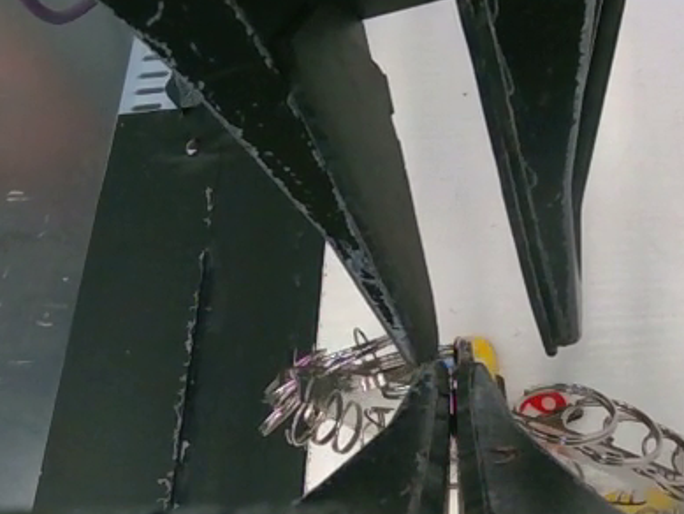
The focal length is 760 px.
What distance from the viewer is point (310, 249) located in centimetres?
38.2

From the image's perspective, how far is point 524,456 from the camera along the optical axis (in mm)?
92

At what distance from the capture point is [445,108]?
0.394 m

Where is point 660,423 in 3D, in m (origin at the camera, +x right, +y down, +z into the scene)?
(0.133, 0.070, 0.299)

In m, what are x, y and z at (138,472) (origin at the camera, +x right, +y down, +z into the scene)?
(-0.091, 0.099, 0.360)

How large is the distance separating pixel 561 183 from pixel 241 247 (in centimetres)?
27.9

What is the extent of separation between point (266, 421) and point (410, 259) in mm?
197

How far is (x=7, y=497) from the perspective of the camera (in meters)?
0.376

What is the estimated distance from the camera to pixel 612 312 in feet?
1.066

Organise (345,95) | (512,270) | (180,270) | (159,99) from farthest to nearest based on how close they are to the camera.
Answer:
(159,99) > (180,270) > (512,270) > (345,95)

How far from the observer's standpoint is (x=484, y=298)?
1.131 ft

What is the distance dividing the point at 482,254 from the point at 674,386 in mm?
106

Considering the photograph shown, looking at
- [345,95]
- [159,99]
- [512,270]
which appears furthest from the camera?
[159,99]

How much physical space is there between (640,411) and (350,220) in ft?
0.700

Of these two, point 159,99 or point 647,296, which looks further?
point 159,99

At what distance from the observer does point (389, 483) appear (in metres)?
0.086

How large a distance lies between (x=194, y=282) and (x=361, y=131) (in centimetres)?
25.2

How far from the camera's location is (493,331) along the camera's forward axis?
0.337 metres

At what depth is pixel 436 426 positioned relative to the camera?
108 millimetres

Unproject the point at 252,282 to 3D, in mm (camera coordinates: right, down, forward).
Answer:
(-42, 13, 383)

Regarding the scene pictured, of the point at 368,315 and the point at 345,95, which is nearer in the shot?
the point at 345,95

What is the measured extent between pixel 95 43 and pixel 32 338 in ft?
0.600

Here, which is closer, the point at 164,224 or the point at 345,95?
the point at 345,95
